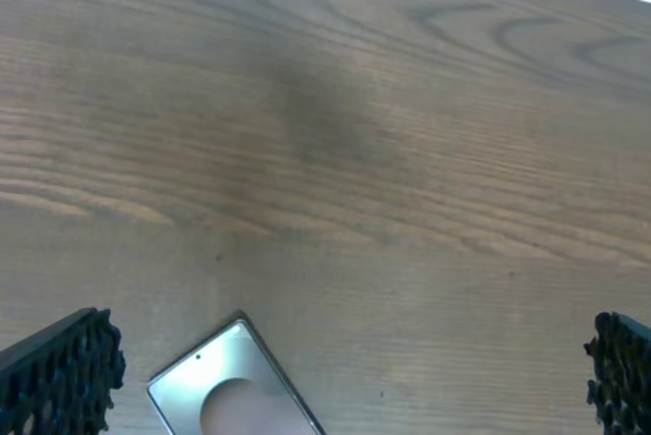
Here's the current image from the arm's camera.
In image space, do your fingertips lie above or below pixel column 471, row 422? above
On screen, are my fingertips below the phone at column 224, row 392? no
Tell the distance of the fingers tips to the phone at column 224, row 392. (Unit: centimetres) 27.9
